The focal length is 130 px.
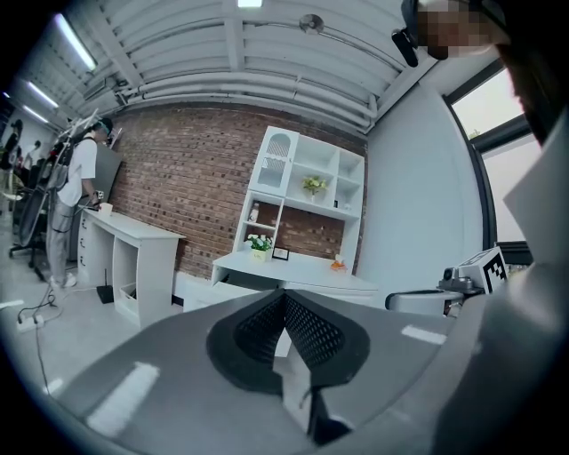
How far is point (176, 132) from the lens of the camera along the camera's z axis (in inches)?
48.90

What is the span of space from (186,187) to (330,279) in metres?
1.594

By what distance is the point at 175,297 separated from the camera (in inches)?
42.31

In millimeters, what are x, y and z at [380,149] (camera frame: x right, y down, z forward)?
(1248, -953, 1368)

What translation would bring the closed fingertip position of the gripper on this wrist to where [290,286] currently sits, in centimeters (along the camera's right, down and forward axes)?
(2.6, 26.2, 52.6)

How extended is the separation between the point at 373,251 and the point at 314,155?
122.1cm

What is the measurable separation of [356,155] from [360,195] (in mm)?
426

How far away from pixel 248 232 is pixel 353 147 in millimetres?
1756

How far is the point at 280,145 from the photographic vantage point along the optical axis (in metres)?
1.072

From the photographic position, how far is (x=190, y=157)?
1.257 m

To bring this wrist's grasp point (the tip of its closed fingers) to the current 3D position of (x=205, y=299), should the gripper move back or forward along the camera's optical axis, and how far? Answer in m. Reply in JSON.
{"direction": "forward", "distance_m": 0.255}

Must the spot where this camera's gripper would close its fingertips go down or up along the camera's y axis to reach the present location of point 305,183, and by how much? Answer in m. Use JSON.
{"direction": "up", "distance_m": 0.434}

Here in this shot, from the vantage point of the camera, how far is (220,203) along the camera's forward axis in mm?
1276

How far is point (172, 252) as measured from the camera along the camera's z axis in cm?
100.8

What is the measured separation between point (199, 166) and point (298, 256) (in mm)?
1416

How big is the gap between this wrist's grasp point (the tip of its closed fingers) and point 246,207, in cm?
95.8

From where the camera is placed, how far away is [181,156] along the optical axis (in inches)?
48.83

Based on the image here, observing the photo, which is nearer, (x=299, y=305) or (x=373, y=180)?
(x=299, y=305)

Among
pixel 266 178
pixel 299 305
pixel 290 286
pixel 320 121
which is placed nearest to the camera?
pixel 299 305

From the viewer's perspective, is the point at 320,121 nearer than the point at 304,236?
No

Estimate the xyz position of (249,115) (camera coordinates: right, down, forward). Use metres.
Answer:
(-0.431, -1.366, 1.399)

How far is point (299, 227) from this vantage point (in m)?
1.358

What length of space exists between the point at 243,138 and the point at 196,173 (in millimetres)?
666

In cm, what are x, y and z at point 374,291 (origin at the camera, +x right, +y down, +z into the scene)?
(56.8, 42.5, 68.9)

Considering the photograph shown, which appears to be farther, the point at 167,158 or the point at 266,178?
the point at 167,158

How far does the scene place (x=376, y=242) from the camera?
4.201 feet

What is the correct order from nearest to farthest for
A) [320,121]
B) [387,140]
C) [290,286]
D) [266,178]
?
[290,286] → [266,178] → [387,140] → [320,121]
